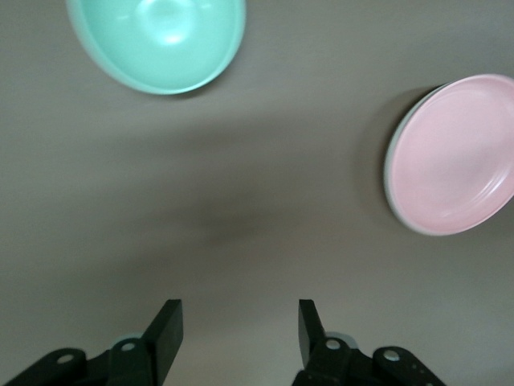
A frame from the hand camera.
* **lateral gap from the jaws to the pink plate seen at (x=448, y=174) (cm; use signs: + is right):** 25.6
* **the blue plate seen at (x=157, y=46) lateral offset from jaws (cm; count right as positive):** -8.9
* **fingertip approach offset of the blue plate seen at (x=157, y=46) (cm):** 15.4
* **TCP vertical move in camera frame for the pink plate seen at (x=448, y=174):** up
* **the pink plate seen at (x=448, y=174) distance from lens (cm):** 40.3
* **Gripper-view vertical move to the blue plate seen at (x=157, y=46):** up
